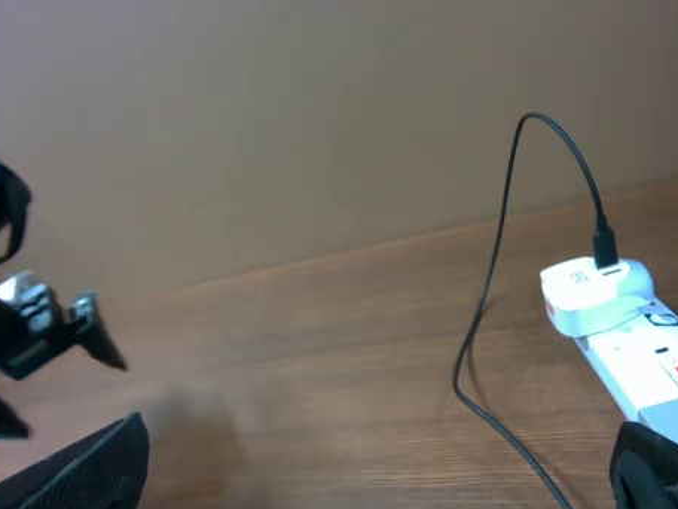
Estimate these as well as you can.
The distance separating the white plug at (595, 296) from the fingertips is 26.4 cm.
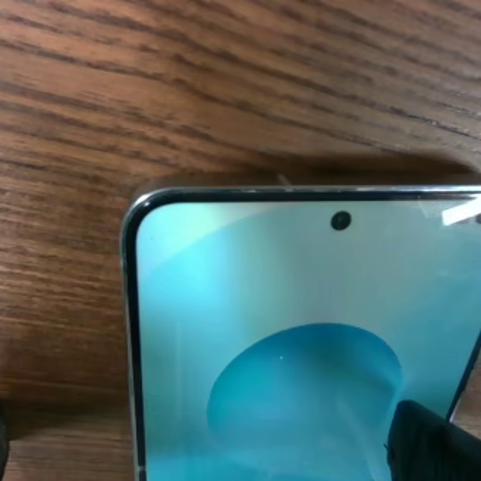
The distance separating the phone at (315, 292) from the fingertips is 3.6 cm.
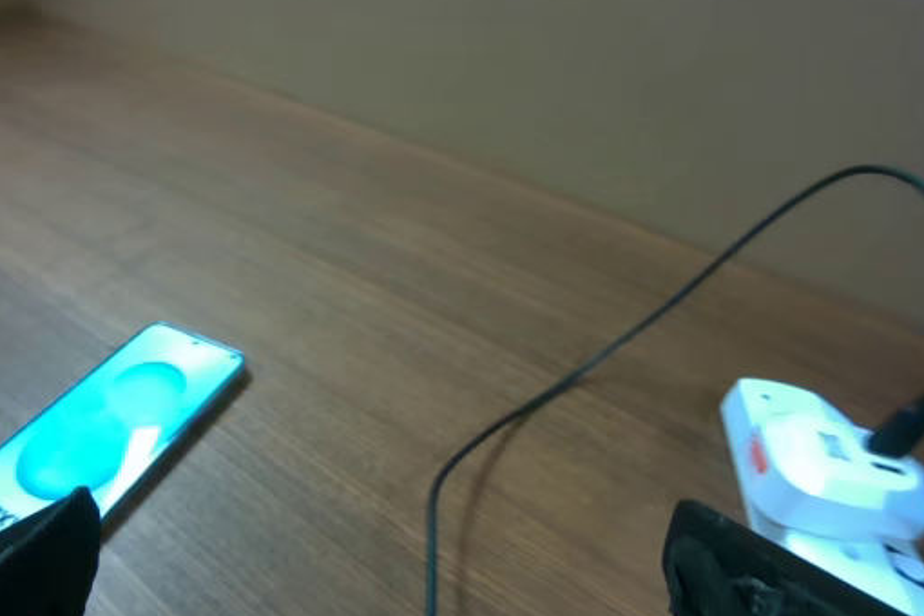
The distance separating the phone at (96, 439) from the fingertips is 23.3 cm.
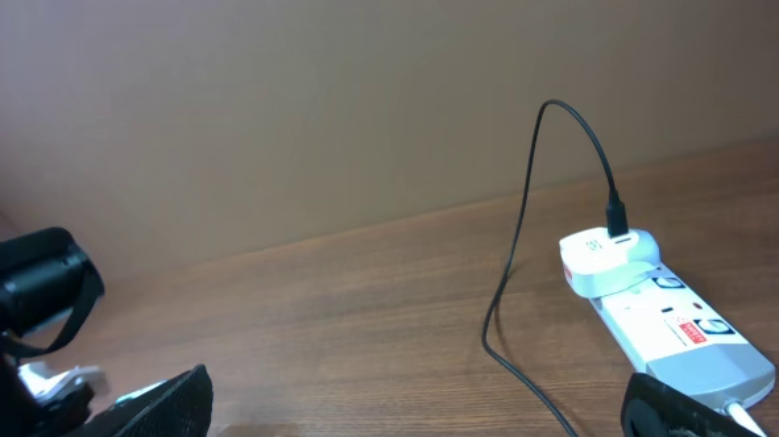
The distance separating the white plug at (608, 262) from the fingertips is 26.4 cm.
